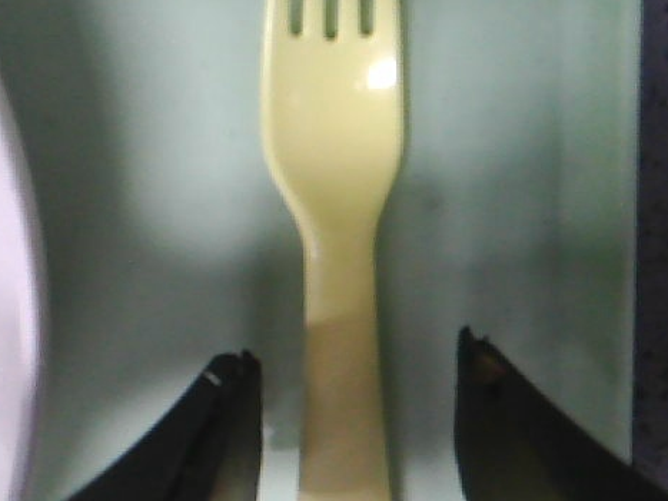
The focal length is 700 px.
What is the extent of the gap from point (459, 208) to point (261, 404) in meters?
0.05

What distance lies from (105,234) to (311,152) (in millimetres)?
42

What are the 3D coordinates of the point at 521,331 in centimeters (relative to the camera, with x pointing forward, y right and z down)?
(13.3, 3.5, 1.5)

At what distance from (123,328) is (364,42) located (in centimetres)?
7.0

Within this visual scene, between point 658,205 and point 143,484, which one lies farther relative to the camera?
point 658,205

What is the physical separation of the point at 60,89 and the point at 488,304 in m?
0.09

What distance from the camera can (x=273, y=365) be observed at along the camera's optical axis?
0.448ft

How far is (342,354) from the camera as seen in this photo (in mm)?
130

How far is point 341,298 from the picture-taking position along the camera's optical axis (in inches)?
5.05

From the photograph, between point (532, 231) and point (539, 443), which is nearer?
point (539, 443)

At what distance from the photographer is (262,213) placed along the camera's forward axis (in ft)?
0.43

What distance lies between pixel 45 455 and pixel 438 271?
0.279ft

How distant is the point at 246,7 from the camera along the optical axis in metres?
0.12

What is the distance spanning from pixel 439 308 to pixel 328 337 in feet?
0.07

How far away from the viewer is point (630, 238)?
0.13m

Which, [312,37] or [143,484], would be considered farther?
[312,37]

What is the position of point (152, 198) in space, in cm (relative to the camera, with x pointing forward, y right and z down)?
(13.1, -3.4, -1.0)

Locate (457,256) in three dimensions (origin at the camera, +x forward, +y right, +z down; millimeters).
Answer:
(131, 23, 1)

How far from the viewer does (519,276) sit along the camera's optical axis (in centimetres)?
13.1

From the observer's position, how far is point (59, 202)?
0.432ft

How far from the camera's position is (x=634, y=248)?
0.13 m
